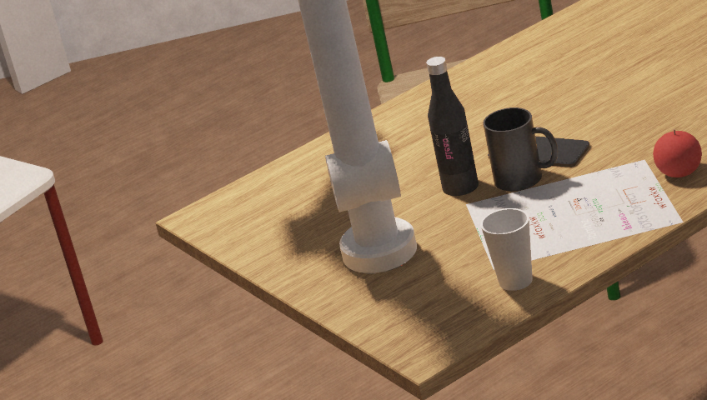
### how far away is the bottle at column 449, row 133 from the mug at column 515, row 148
11 cm

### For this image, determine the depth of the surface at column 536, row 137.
327 cm

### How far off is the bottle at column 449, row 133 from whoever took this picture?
311 cm

